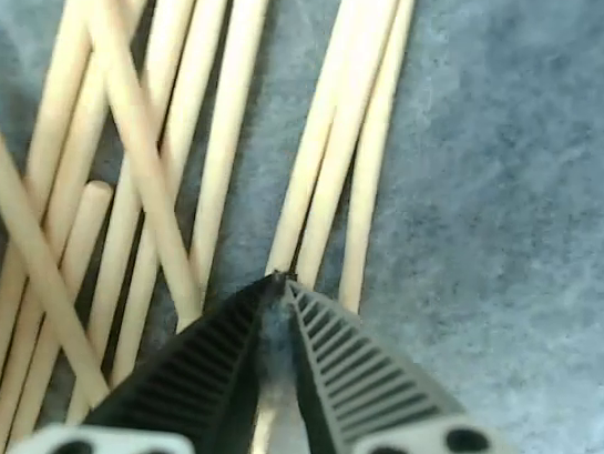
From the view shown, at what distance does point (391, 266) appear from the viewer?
0.132 metres

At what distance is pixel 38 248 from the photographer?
11.4cm

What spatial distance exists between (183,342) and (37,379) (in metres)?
0.063

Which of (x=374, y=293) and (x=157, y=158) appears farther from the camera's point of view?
(x=374, y=293)

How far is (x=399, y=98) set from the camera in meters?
0.105

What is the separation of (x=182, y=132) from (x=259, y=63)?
21 mm

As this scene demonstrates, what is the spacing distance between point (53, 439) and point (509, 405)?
0.143 meters

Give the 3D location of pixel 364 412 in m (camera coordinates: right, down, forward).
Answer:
(0.011, 0.031, 0.086)

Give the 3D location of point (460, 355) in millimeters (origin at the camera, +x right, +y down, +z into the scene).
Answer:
(48, 39, 154)

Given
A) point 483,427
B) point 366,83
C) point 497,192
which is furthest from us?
point 497,192

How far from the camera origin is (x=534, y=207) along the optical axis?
0.125 metres

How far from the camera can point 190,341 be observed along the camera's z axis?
103 millimetres

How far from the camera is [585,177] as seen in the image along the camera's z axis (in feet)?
0.394

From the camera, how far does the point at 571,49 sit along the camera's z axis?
0.102 meters

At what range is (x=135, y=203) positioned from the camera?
113 millimetres

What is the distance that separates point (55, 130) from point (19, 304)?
51 mm

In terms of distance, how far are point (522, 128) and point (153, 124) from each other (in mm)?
81

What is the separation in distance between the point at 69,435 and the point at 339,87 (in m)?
0.077

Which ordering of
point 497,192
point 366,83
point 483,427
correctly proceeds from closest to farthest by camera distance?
point 483,427
point 366,83
point 497,192

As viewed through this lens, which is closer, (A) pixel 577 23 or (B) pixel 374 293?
(A) pixel 577 23

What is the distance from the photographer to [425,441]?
2.94 inches

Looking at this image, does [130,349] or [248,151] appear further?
[130,349]

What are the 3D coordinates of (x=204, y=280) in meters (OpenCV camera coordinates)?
(-0.025, 0.013, 0.127)
